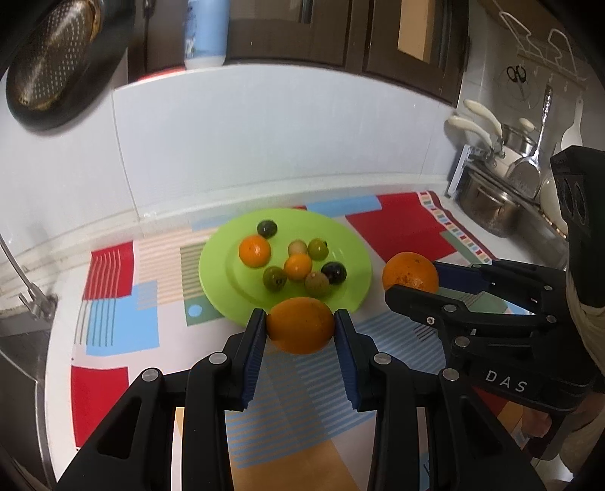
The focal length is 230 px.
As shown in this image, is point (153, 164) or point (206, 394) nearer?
point (206, 394)

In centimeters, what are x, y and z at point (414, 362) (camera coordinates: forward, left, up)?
(21.3, -12.6, -11.6)

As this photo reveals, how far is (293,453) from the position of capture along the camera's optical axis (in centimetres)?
14.4

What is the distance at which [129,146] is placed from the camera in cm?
22.3

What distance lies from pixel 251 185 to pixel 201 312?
20.9 cm

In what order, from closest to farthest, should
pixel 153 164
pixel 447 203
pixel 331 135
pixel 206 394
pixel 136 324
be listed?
pixel 206 394
pixel 136 324
pixel 153 164
pixel 331 135
pixel 447 203

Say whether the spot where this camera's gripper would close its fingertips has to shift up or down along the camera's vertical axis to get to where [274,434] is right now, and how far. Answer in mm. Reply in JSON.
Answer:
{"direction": "down", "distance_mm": 119}

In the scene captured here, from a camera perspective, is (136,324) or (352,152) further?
(352,152)

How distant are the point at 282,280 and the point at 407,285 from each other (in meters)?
0.149

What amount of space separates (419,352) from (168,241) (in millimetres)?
368

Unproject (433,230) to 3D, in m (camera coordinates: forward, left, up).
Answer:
(0.407, -0.267, 0.051)

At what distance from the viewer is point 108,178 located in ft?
0.766

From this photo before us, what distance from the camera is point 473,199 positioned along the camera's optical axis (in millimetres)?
452

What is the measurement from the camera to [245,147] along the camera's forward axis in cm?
30.3

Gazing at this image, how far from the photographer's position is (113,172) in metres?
0.233

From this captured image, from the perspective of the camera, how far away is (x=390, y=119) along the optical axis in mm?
353

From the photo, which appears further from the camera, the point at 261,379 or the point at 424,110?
the point at 424,110

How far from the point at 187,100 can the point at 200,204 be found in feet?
0.527

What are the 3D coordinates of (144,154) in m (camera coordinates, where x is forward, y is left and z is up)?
(0.242, 0.212, 0.139)

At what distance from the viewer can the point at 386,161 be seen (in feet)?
1.378

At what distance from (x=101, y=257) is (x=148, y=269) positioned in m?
0.100

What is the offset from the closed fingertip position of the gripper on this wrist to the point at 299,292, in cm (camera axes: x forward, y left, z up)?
(14.0, 0.0, -0.7)

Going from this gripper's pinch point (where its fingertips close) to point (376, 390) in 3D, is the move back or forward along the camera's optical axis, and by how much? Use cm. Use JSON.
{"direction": "back", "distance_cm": 6.5}

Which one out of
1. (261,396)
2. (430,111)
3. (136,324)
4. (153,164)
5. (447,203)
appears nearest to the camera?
(261,396)

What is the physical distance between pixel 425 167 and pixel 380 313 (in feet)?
1.350

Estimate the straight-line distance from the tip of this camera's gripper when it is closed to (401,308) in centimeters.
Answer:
6.4

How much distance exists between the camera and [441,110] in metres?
0.371
